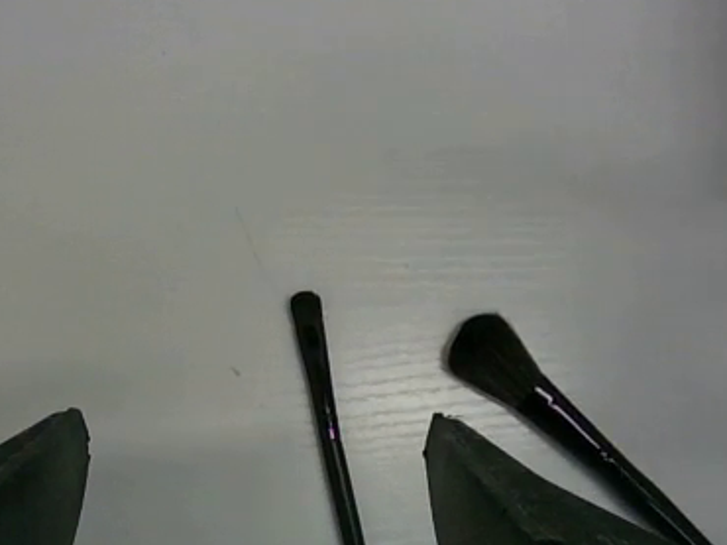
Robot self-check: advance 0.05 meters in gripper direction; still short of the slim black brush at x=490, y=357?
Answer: yes
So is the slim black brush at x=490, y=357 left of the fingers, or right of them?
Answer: right
